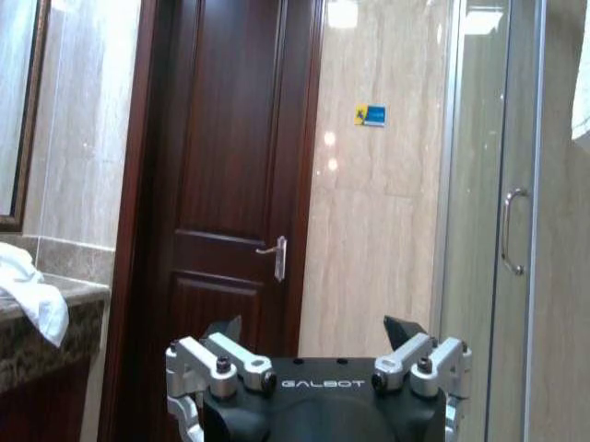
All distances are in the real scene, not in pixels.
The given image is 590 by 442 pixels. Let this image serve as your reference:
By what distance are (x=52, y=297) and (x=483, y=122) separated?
1.548 metres

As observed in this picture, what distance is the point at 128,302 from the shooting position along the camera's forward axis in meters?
1.293

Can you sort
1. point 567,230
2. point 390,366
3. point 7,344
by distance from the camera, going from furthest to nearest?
1. point 567,230
2. point 7,344
3. point 390,366

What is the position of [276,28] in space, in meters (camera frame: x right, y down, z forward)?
(-0.106, -0.681, 1.366)

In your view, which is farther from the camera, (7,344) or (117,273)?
(117,273)

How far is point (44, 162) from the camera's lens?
1.342m

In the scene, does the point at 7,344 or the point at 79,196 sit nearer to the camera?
the point at 7,344

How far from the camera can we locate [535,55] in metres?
0.749

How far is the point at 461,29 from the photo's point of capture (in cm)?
116.6

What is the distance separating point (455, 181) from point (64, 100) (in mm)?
1713

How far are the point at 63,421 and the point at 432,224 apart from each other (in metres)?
1.596

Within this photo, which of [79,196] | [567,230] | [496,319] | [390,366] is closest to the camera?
[390,366]

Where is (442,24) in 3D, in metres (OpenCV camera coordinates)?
(0.579, -0.612, 1.203)

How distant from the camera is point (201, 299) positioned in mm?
1356

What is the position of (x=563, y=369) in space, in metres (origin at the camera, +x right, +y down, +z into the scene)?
(0.997, 0.406, 1.130)

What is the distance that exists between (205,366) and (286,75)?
1.339 metres

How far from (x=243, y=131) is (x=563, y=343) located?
4.702 feet

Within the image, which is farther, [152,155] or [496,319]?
[152,155]

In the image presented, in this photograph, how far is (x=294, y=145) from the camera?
1327mm

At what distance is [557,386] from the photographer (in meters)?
1.130

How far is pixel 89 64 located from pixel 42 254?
2.210 ft

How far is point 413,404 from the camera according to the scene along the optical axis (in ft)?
0.398

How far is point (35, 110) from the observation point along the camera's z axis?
1.253m
